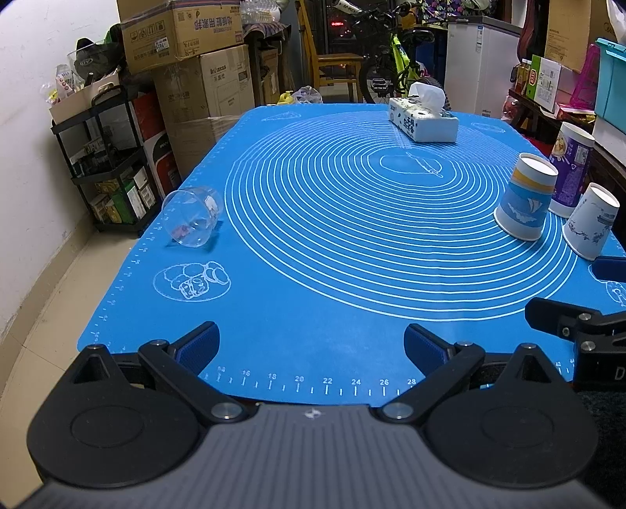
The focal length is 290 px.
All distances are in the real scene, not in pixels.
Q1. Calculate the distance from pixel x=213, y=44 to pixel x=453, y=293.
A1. 1149 millimetres

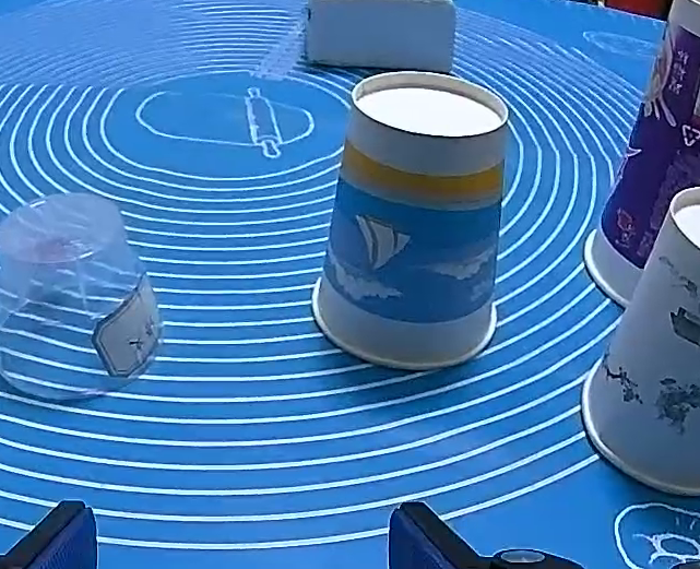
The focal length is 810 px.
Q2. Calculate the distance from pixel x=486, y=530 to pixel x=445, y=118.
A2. 127 millimetres

